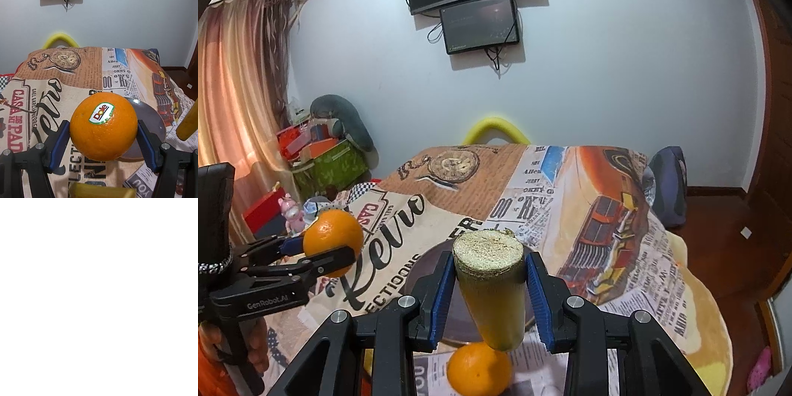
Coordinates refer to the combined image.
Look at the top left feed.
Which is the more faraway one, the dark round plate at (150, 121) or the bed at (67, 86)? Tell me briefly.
The bed is deeper.
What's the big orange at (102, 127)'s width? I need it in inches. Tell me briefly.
I'd estimate 2.2 inches.
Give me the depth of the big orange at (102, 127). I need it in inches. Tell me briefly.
Looks like 3.4 inches.
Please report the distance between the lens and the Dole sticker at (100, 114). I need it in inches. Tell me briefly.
The depth is 3.6 inches.
